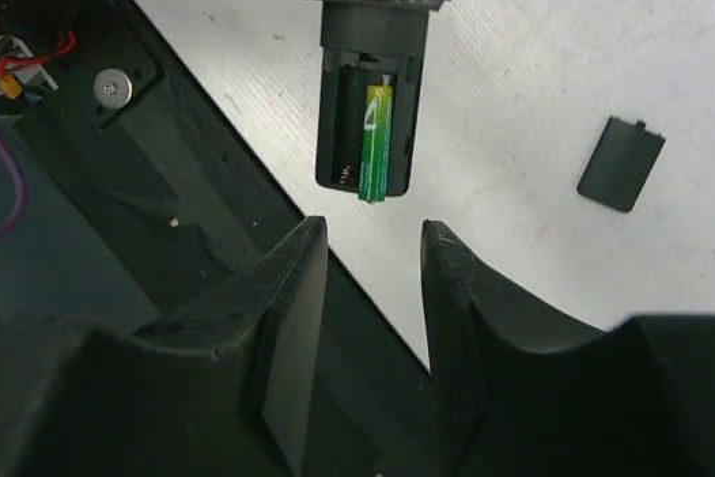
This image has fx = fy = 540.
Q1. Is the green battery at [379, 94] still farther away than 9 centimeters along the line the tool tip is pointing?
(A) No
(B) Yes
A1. (A) No

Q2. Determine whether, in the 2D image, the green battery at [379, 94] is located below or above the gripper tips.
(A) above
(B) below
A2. (A) above

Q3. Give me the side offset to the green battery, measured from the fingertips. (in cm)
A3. 0.2 centimeters to the right.

